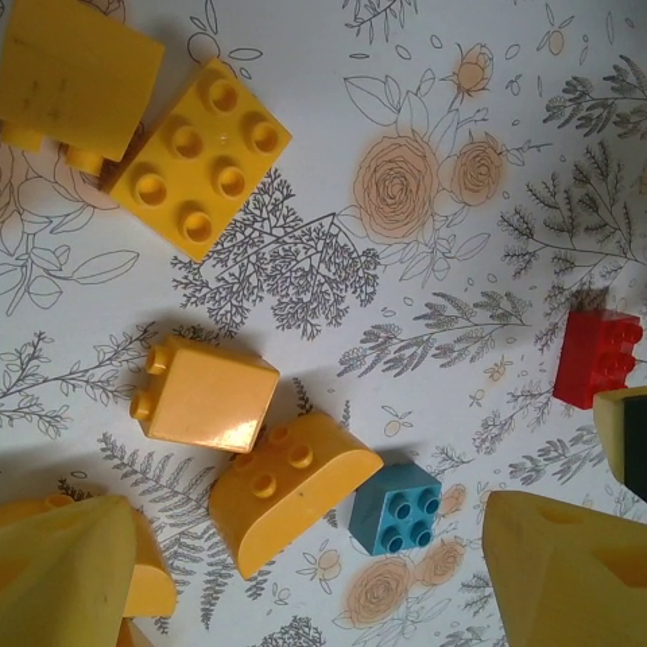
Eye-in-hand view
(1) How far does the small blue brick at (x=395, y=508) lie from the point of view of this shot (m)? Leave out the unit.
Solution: 0.216
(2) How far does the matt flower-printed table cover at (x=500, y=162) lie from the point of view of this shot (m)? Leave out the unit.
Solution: 0.223
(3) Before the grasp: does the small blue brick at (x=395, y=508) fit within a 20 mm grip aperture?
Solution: nope
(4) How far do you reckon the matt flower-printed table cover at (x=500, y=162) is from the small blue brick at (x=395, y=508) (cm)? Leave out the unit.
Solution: 15.3
